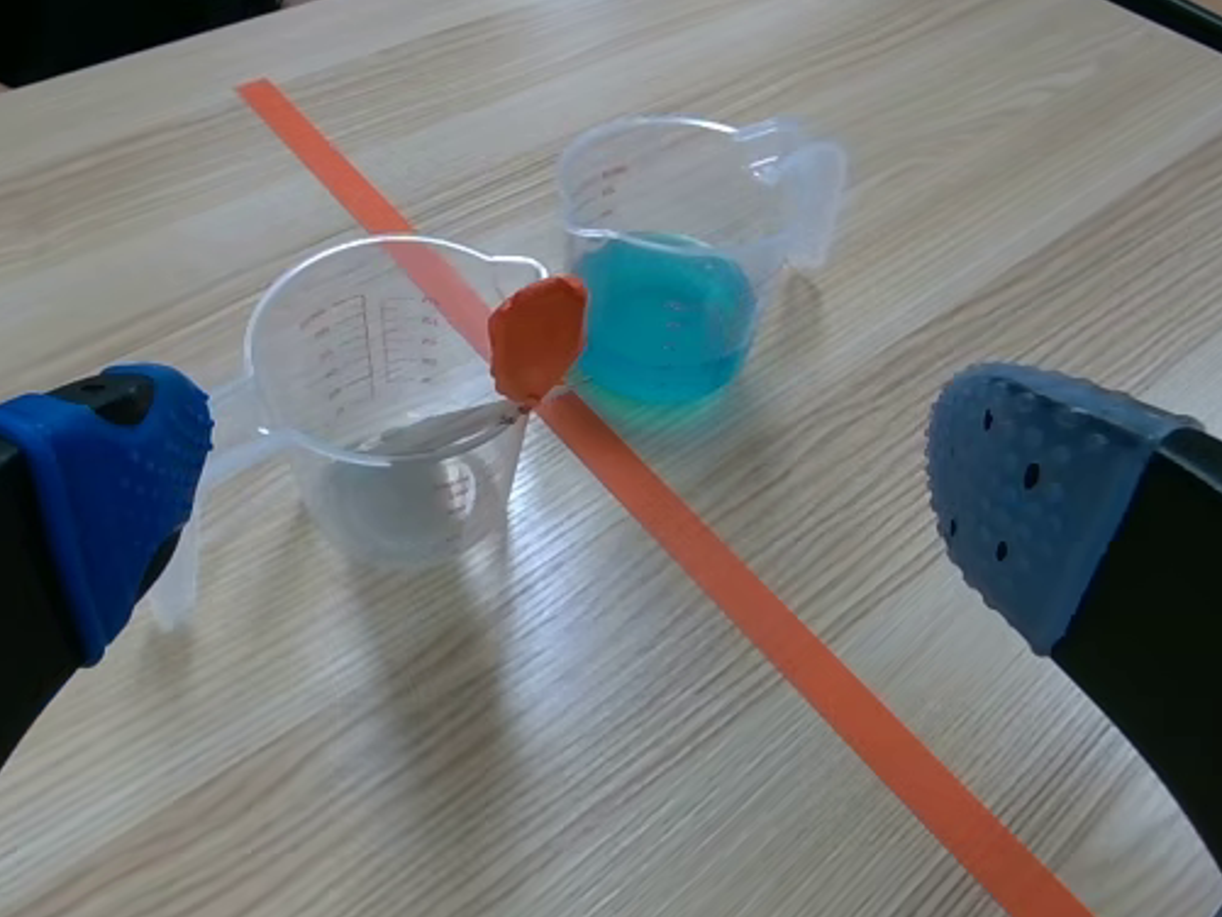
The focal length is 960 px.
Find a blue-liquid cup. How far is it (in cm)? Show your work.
Pixel: (689, 213)
Edges: (702, 120), (702, 396)
Size in pixels = 396 − 120 = 276 px
True size ≈ 11.1 cm
Depth = focal length × true size / size in pixels = 960 × 11.1 / 276 = 38.6 cm
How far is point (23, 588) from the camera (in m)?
0.086
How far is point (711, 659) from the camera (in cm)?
32.4
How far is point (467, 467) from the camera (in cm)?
28.9
